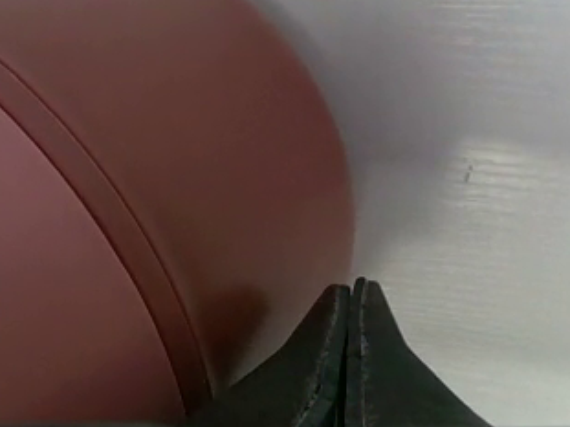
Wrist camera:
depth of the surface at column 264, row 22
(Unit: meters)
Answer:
0.185 meters
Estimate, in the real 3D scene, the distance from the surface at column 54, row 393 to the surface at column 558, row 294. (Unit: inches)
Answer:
5.6 inches
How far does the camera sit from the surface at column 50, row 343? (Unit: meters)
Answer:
0.100 meters
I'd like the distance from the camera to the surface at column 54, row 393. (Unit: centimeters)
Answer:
10.0 centimeters
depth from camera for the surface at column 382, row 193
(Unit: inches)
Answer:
8.1 inches
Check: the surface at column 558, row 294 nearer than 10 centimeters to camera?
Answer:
no
